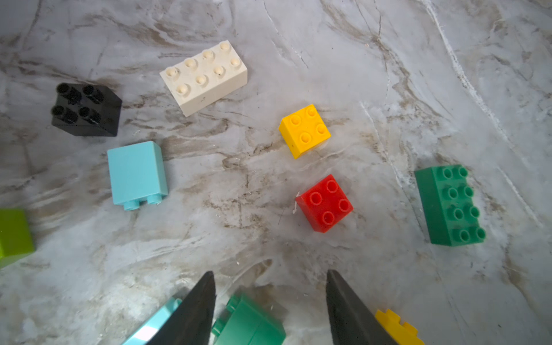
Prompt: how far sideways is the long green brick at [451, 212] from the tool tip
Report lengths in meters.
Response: It comes to 0.148 m to the right.

